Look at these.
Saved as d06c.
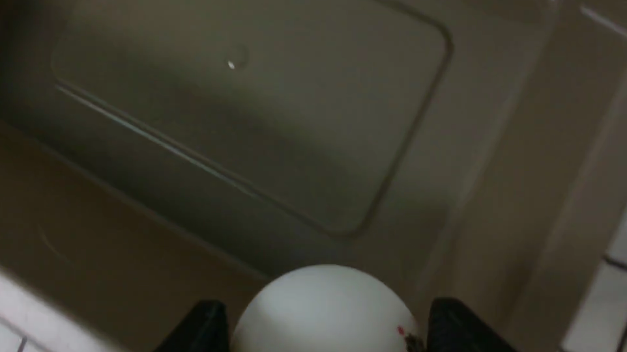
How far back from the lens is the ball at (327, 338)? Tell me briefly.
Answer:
The ball at (327, 338) sits about 102 millimetres away.
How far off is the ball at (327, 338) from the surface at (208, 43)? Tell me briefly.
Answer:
Roughly 198 millimetres in a straight line.
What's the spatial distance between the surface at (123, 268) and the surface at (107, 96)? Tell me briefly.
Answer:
Approximately 94 millimetres.
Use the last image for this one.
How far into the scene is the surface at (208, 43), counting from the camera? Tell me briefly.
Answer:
Approximately 272 millimetres.
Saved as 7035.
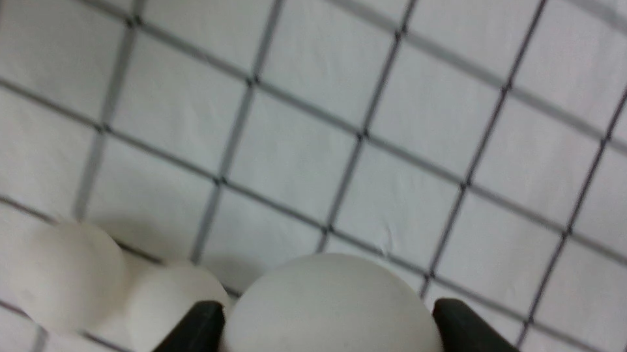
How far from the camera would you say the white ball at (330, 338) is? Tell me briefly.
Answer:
The white ball at (330, 338) sits about 91 millimetres away.
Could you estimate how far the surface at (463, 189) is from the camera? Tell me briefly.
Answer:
About 246 millimetres.
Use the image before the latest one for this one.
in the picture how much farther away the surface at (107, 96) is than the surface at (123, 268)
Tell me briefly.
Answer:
By about 55 millimetres.
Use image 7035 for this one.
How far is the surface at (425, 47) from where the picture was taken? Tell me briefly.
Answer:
About 233 millimetres from the camera.
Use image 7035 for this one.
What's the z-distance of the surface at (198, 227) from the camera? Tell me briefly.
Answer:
It's about 241 millimetres away.
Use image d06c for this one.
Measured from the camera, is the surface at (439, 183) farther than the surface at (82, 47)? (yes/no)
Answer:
no
